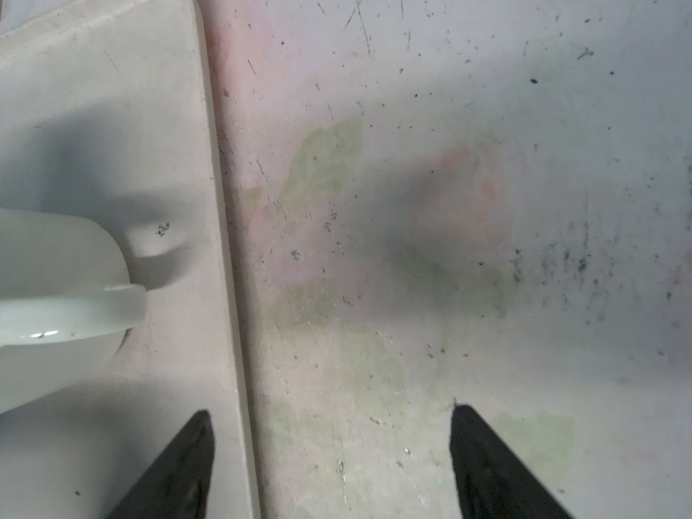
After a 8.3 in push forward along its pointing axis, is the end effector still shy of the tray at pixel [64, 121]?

No.

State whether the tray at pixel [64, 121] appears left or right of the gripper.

Left.

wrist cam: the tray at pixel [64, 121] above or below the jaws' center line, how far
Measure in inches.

1.5 in up.

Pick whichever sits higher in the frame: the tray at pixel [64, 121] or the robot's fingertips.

The tray at pixel [64, 121].

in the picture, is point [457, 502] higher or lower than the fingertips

Lower.

